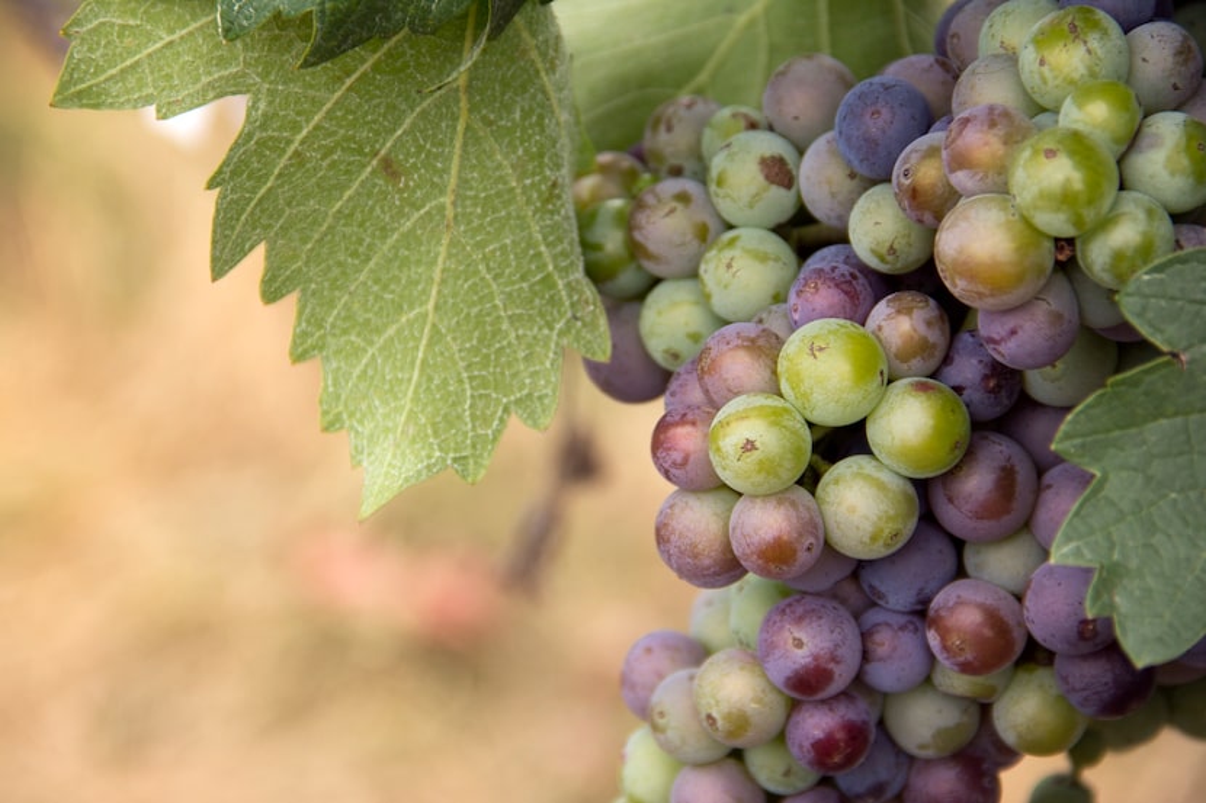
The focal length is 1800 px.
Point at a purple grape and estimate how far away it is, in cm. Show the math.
Pixel: (985, 490)
Edges: (948, 530), (1025, 449)
Apparent size = √((1025 - 948)² + (530 - 449)²) = 112 px
Real size ≈ 1.3 cm
Distance from the camera = focal length × real size / apparent size = 1800 × 1.3 / 112 = 20.9 cm
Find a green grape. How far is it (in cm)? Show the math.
Pixel: (991, 253)
Edges: (943, 218), (1041, 288)
Apparent size = √((1041 - 943)² + (288 - 218)²) = 120 px
Real size ≈ 1.3 cm
Distance from the camera = focal length × real size / apparent size = 1800 × 1.3 / 120 = 19.5 cm
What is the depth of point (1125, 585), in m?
0.193
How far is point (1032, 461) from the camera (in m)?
0.221
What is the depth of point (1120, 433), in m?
0.194
